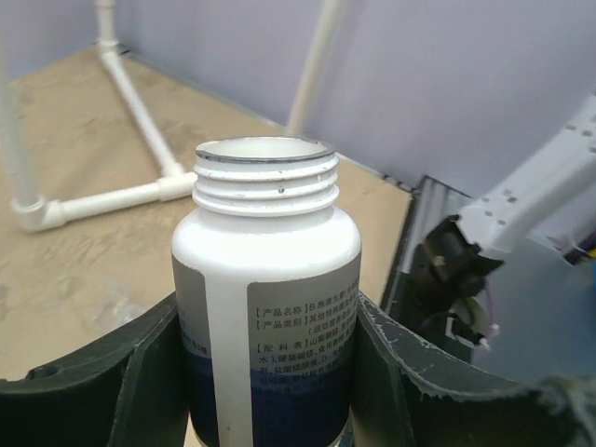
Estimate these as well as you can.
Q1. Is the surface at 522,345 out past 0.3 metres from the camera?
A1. Yes

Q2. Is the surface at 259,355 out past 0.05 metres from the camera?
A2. Yes

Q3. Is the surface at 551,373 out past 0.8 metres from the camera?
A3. No

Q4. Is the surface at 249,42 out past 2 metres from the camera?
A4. No

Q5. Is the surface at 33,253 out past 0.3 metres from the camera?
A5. Yes

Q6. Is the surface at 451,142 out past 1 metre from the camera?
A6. No

